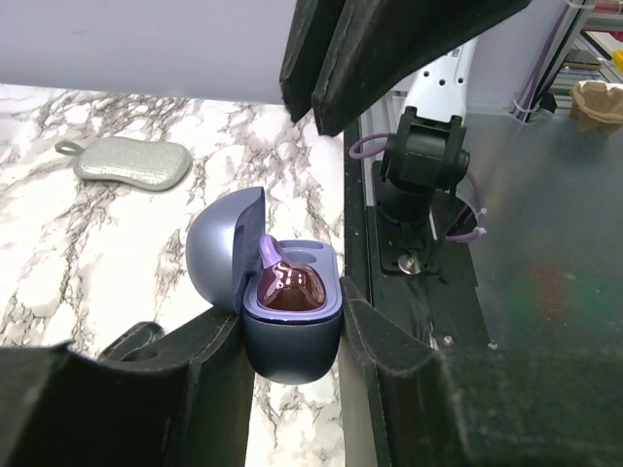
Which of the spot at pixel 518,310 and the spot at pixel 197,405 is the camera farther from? The spot at pixel 518,310
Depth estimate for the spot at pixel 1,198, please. 0.486 m
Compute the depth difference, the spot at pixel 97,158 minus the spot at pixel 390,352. 0.448 m
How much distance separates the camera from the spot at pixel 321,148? 0.595 m
